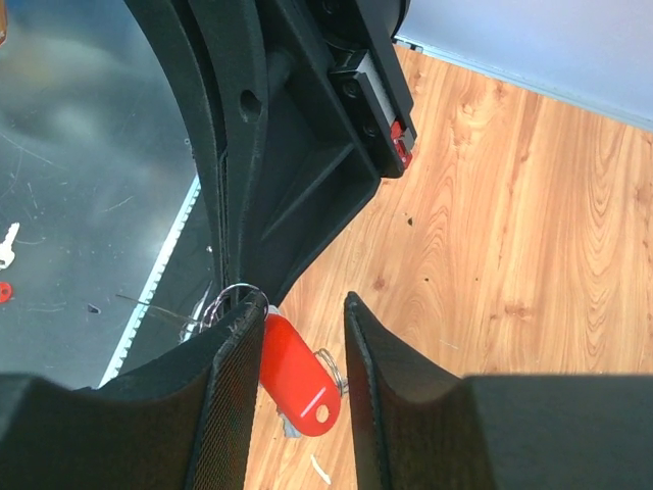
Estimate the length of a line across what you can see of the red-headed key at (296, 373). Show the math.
True span ≈ 2.0 cm
Edge pixels: (270, 394), (316, 358)
Span in the image = √((316 - 270)² + (394 - 358)²) = 58 px
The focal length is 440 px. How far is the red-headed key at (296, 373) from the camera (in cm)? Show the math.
Depth = focal length × true span / span in the image = 440 × 2.0 / 58 = 15.2 cm
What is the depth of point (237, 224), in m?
0.143
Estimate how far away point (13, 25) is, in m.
0.567
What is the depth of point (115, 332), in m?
0.467
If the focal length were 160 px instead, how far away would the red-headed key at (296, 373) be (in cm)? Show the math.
Depth = focal length × true span / span in the image = 160 × 2.0 / 58 = 5.5 cm
